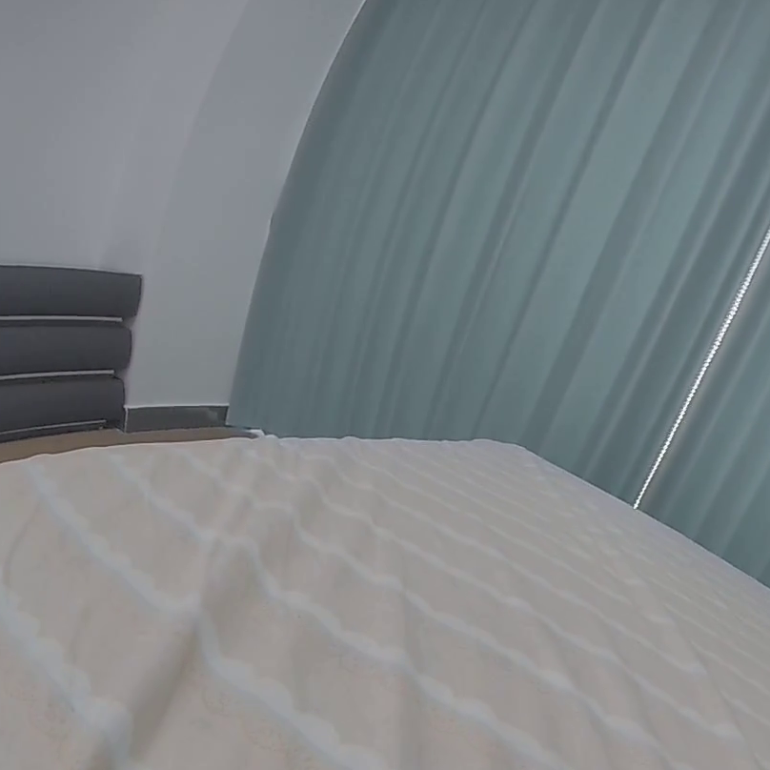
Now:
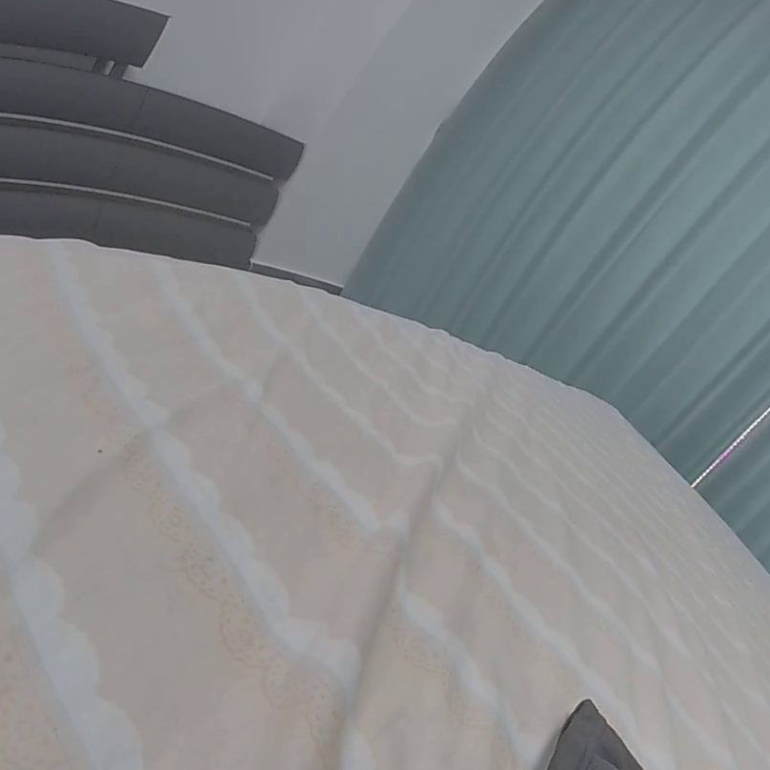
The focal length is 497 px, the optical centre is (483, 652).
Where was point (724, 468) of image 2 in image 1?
[663, 472]
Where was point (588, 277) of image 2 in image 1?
[460, 319]
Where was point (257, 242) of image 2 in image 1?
[126, 387]
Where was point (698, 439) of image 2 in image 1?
[623, 451]
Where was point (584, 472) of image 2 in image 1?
[459, 559]
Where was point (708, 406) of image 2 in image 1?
[624, 410]
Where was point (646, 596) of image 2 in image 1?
[558, 739]
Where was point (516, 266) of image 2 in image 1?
[385, 331]
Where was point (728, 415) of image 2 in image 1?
[647, 412]
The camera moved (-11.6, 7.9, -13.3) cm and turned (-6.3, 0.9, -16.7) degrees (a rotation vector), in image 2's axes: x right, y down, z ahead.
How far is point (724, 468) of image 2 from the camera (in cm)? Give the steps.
Same point in image 1: (663, 472)
Lens distortion: too large to triangulate
Estimated depth: about 136.2 cm
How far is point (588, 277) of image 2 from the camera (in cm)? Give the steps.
Same point in image 1: (460, 319)
Lens distortion: too large to triangulate
Estimated depth: about 136.0 cm
